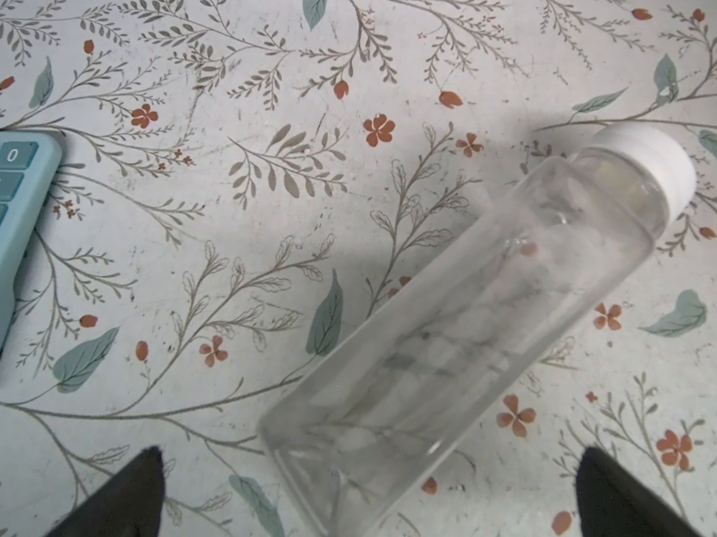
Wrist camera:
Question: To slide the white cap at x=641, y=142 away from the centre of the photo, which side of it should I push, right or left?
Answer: Left

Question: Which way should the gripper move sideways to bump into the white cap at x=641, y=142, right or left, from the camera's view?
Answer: Right

